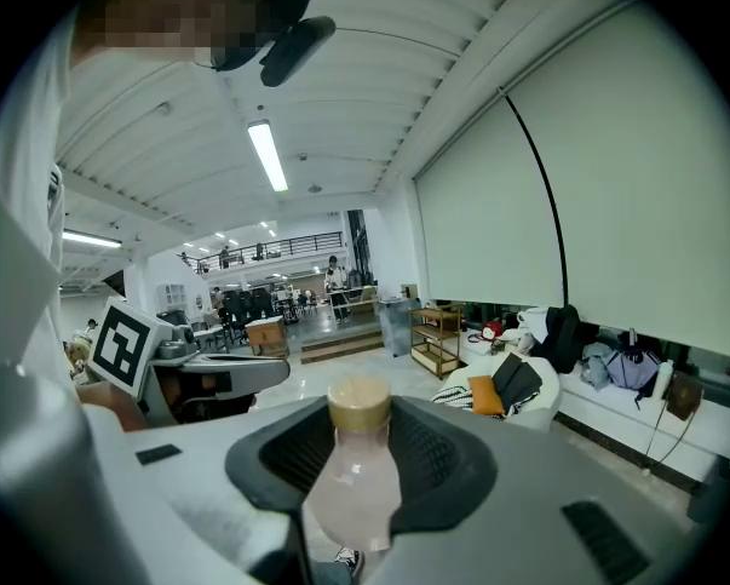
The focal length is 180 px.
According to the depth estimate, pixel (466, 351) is 1.72 m from the camera.
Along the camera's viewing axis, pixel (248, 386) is 0.15 m out.
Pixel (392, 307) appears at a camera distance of 2.42 m.
